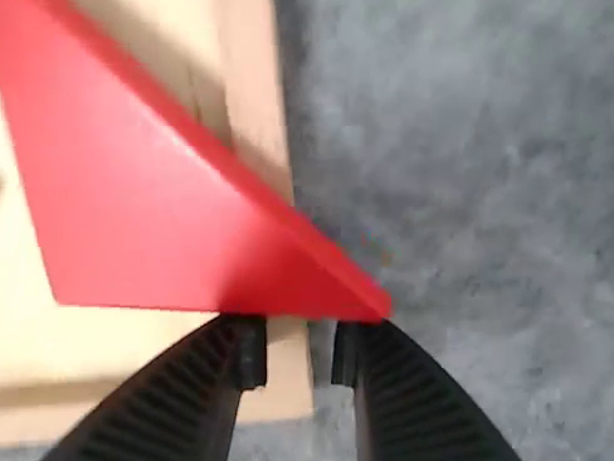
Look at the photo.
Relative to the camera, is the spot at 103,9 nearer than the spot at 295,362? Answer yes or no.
yes
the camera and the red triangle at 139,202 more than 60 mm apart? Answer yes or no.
yes
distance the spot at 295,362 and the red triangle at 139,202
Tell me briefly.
Best guess: 50 mm.
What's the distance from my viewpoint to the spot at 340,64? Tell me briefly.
Looks like 107 mm.
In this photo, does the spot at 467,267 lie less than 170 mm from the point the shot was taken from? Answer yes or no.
yes
